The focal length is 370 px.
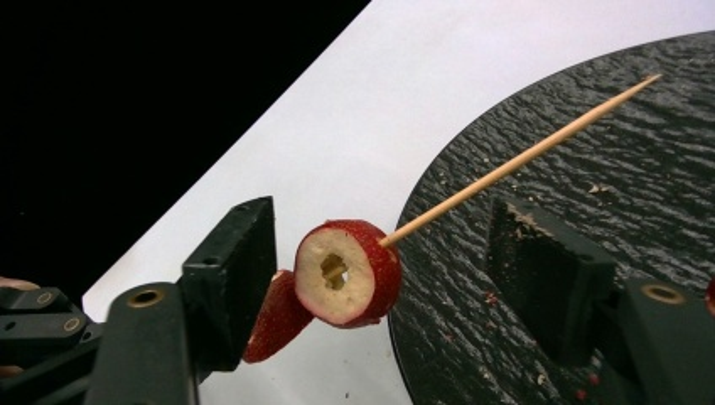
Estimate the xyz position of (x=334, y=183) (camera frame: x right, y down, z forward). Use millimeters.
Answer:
(-17, -15, 281)

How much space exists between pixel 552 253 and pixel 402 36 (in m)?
0.355

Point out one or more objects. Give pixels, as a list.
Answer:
- thin wooden skewer (521, 159)

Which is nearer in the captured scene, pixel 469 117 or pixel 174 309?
pixel 174 309

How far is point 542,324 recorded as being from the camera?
78 mm

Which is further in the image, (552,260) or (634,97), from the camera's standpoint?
(634,97)

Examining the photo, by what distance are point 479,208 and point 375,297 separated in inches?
4.24

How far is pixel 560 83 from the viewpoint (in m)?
0.186

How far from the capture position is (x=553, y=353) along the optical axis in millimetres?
74

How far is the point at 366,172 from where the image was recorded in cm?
26.7

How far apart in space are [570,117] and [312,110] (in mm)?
260

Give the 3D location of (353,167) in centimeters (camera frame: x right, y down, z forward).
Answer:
(-0.3, -2.6, 28.0)

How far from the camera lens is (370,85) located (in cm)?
35.0

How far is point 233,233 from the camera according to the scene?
0.260 feet

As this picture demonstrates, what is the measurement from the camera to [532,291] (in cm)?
8.1

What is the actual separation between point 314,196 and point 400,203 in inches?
3.21

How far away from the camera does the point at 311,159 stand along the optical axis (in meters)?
0.323

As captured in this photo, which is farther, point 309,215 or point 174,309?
point 309,215
